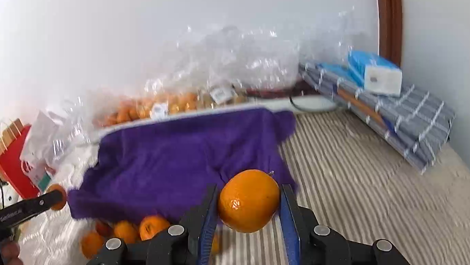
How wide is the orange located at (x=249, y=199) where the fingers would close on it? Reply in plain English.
To grasp the orange located at (x=249, y=199), the gripper must open about 0.029m.
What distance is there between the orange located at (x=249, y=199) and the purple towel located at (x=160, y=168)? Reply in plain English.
A straight line from the orange located at (x=249, y=199) to the purple towel located at (x=160, y=168) would be 0.276m long.
